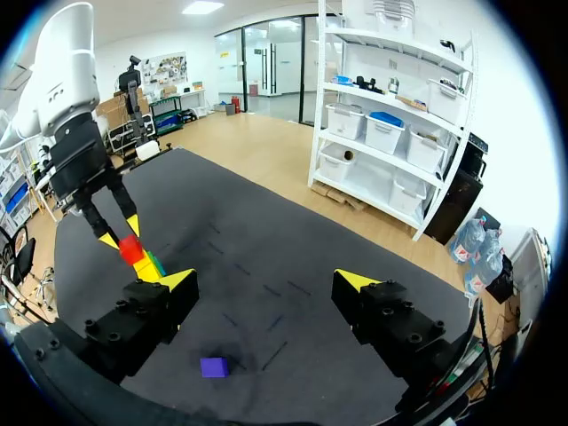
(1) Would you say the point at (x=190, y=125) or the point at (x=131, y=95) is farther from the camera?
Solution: the point at (x=190, y=125)
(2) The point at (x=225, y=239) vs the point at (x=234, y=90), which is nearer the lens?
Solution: the point at (x=225, y=239)
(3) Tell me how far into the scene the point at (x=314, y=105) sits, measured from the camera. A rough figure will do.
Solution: 289 centimeters
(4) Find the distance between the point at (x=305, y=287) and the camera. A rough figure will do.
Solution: 30 centimeters
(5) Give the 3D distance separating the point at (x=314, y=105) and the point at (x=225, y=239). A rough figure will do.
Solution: 323 centimeters
